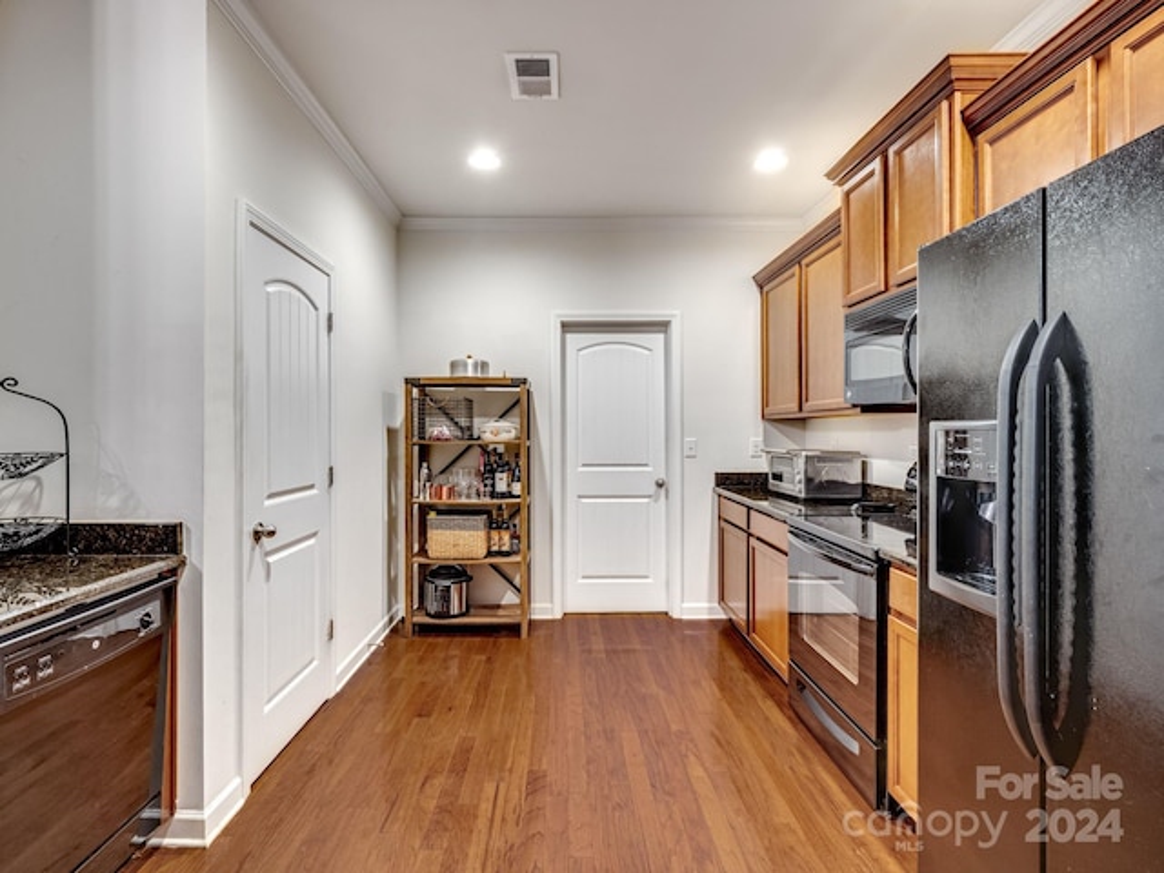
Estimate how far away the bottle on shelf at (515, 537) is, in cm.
371.1
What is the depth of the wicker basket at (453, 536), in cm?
355.3
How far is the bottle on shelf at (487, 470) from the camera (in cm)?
368.6
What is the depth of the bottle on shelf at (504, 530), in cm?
363.5
